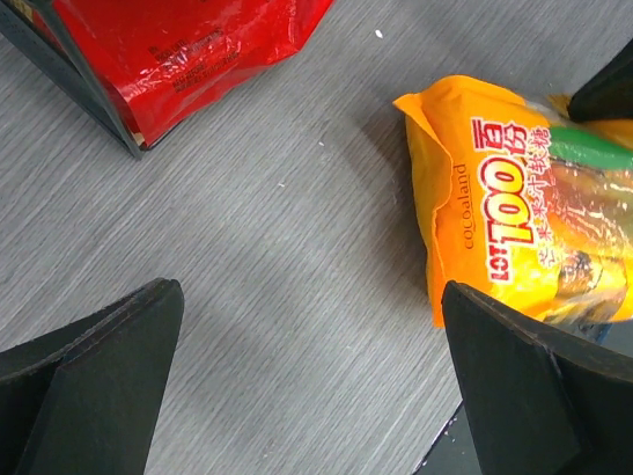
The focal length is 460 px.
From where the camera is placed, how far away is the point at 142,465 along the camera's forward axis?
0.12m

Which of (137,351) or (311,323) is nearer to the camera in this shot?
(137,351)

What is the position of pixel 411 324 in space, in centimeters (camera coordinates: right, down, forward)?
(5.9, 5.4, 28.0)

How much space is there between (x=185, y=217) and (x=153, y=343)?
0.13 meters

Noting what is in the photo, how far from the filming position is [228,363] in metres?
0.25

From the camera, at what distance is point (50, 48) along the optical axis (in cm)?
15.2

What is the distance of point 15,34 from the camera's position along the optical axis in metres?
0.21

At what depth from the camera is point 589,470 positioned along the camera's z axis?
0.07m

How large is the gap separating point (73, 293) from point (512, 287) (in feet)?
0.72

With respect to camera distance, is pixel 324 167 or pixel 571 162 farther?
pixel 324 167

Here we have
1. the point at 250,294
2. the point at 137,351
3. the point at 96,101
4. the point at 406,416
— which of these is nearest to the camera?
the point at 137,351

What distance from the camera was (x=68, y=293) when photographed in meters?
0.23

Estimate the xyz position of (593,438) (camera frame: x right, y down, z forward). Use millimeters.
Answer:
(43, 31, 70)

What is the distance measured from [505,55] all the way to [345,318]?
20.7cm

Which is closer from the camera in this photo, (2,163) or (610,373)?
(610,373)

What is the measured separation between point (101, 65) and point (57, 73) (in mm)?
45

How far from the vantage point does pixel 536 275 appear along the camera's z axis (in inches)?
8.58

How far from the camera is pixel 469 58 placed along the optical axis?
29.7 centimetres

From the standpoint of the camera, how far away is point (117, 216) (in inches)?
9.38

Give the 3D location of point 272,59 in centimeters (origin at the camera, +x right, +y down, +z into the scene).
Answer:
(-2.1, -8.5, 21.6)

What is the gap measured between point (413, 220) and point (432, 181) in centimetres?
5.2

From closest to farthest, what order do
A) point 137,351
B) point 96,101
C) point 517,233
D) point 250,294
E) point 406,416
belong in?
1. point 137,351
2. point 96,101
3. point 517,233
4. point 250,294
5. point 406,416

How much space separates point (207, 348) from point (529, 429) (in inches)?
7.44
